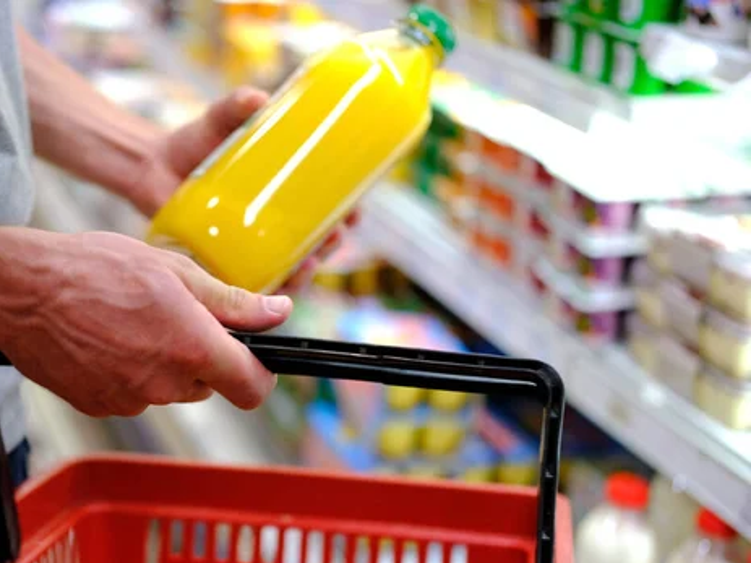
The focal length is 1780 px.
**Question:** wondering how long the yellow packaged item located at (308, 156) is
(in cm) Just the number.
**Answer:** 21.0

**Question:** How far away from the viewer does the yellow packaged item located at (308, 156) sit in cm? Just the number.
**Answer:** 108.4

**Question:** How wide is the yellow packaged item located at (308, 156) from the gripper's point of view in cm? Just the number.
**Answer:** 7.9

